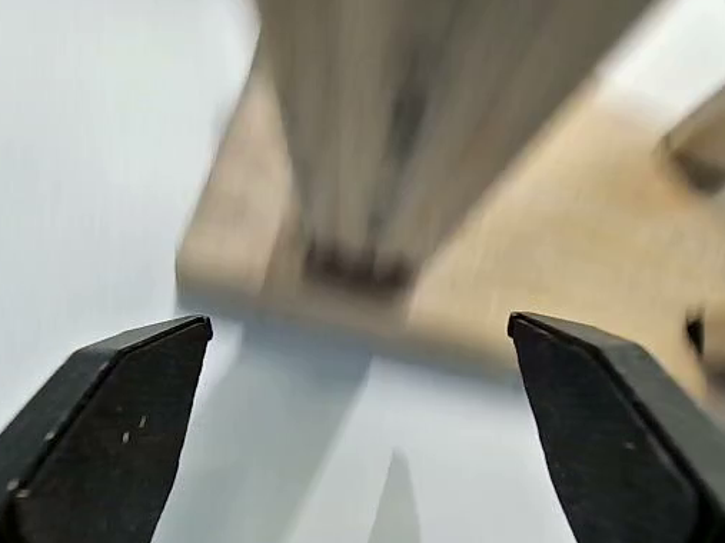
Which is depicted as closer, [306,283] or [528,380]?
[528,380]

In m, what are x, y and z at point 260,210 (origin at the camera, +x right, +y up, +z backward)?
(-0.031, 0.018, -0.135)

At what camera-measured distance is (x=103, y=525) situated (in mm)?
60

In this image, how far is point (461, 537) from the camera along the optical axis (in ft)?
0.409

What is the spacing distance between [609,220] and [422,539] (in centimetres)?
14.5

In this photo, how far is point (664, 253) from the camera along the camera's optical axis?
18.6cm

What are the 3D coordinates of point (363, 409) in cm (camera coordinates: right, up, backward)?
(0.0, -4.3, -13.2)

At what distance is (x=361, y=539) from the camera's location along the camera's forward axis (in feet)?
0.385

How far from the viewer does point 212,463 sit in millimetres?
116

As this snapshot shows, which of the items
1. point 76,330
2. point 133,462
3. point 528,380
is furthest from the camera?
point 76,330

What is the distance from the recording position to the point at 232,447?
4.68 inches

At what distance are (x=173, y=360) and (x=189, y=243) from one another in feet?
0.163

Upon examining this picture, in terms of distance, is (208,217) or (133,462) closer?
(133,462)

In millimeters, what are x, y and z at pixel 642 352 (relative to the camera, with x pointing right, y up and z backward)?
(44, -13, -67)

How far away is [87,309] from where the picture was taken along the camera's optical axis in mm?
123

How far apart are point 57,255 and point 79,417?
3.49 inches

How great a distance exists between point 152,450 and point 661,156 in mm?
252

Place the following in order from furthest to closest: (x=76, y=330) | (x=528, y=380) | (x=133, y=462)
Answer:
1. (x=76, y=330)
2. (x=528, y=380)
3. (x=133, y=462)

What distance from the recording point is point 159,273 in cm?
13.1

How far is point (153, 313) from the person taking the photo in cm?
12.7

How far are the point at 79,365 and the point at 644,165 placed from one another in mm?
239

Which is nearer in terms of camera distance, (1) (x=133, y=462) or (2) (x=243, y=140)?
(1) (x=133, y=462)

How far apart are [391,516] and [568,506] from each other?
0.209 ft
